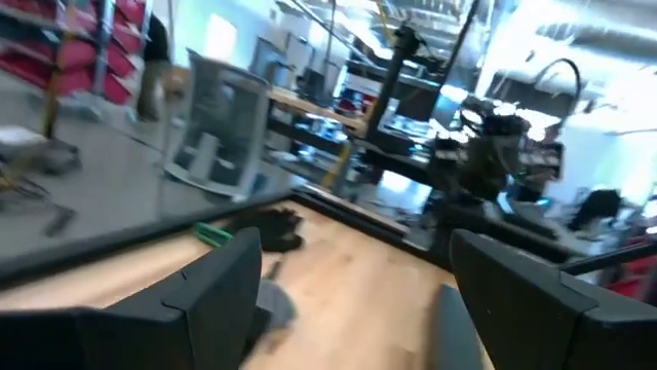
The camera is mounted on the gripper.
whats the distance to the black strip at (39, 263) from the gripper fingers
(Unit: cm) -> 38.4 cm
